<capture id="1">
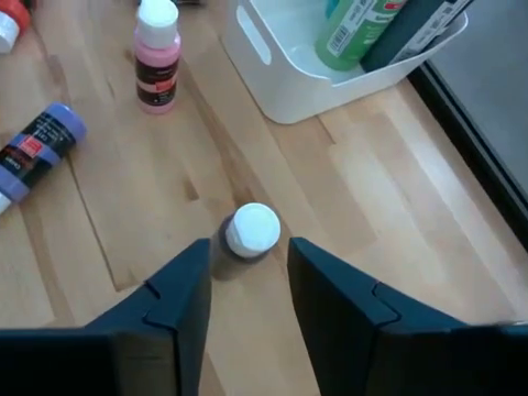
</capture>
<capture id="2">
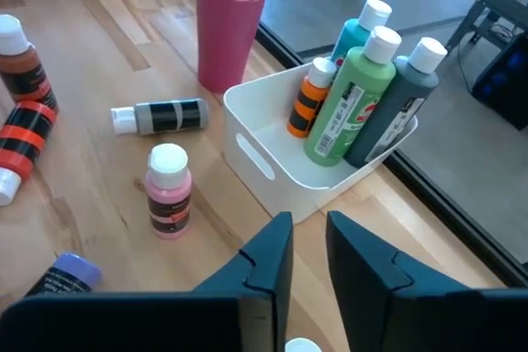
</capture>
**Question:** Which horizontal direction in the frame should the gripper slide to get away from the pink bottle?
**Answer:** right

